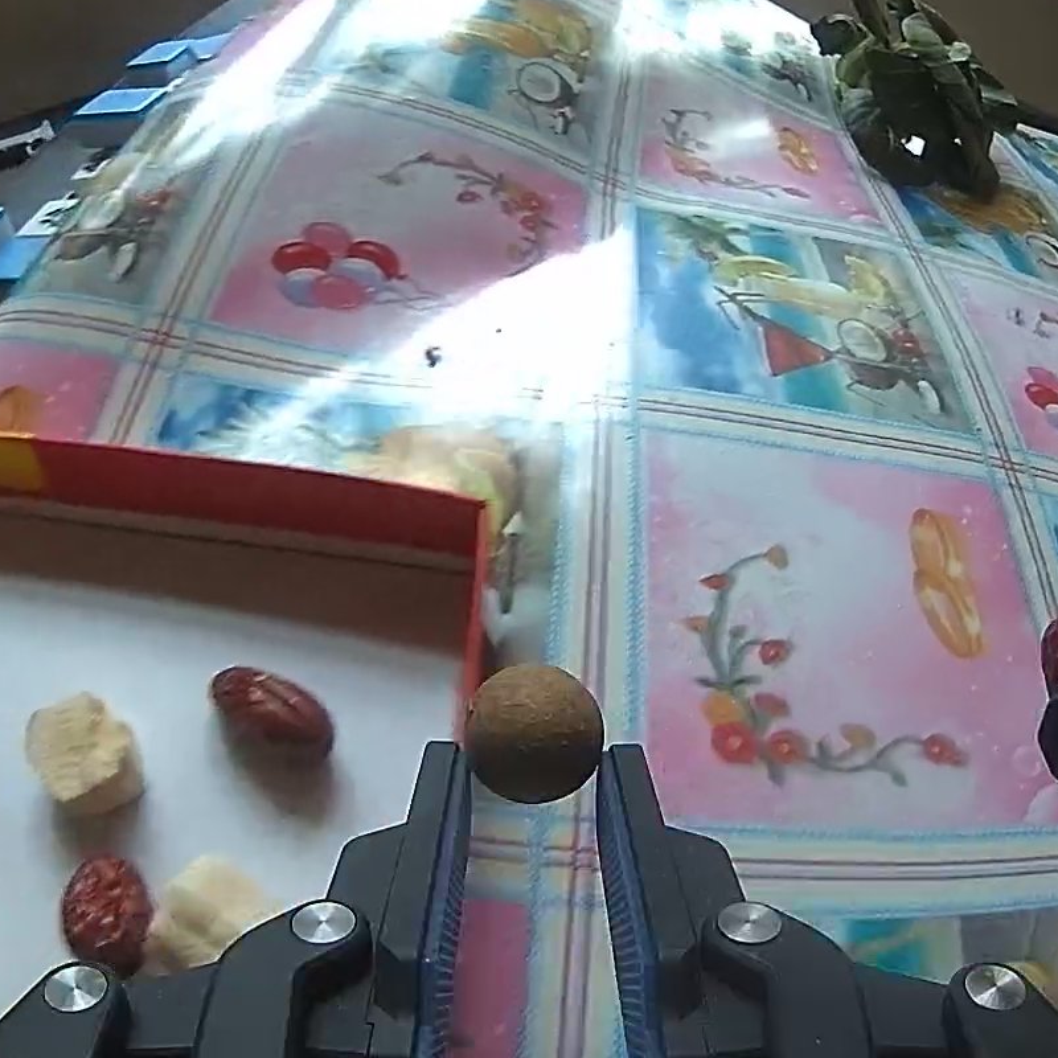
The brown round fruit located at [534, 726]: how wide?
Just about 0.8 inches.

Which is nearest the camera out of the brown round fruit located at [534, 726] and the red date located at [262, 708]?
The brown round fruit is closer to the camera.

